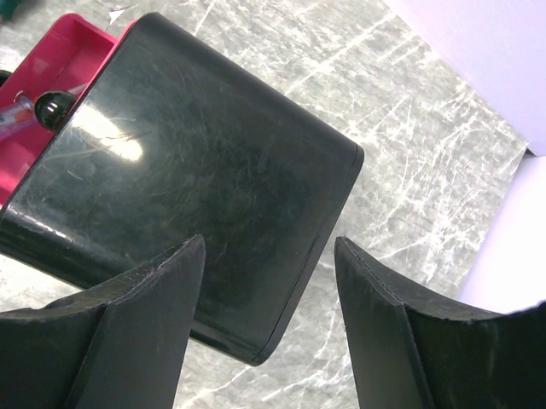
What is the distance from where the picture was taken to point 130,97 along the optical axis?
21.4 centimetres

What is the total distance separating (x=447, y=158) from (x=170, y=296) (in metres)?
0.519

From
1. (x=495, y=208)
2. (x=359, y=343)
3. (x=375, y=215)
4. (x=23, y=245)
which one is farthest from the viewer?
(x=495, y=208)

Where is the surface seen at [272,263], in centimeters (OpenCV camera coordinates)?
(-0.5, 4.2, 23.2)

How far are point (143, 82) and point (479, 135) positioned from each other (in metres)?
0.529

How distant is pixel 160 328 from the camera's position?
0.098 metres

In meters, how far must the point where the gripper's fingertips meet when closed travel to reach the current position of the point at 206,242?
0.083

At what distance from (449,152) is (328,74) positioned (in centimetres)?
22.7

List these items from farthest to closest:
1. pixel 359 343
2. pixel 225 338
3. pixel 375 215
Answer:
pixel 375 215
pixel 225 338
pixel 359 343

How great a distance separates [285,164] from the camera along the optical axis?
0.241m

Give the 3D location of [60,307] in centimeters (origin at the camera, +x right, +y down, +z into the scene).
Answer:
(-4.8, 2.3, 7.3)

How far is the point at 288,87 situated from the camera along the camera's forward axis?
17.69 inches

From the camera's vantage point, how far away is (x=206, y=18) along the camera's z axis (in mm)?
423

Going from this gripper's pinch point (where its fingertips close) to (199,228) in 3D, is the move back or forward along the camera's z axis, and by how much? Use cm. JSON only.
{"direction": "forward", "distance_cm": 7.0}

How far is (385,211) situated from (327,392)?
0.834ft

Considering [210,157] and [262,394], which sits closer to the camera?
[210,157]

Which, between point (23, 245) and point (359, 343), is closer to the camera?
point (359, 343)

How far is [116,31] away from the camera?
0.390 m

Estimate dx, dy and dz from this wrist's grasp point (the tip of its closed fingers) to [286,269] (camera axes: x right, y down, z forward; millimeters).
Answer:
(10, 28, 85)

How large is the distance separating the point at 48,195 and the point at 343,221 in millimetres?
346

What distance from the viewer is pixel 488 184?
54.1 cm

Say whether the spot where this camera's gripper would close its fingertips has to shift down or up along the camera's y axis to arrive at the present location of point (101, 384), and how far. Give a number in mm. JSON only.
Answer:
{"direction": "down", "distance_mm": 19}

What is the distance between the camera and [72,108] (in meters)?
0.206

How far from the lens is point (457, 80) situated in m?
0.538

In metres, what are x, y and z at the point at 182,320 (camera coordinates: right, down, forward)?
(-0.034, 0.042, 0.119)

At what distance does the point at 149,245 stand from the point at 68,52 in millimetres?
218

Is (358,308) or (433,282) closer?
(358,308)
